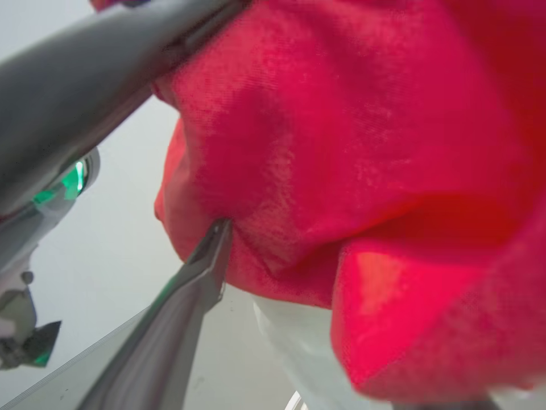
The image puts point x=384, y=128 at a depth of 7.6 centimeters.
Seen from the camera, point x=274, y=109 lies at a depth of 8.0 centimeters.
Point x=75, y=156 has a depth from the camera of 7.4 centimeters.
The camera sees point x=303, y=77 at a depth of 7.7 centimeters.
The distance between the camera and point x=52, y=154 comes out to 6.8 centimeters.
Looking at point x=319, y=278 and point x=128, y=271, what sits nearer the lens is point x=319, y=278.
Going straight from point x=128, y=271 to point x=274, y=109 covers 75.8 centimeters.
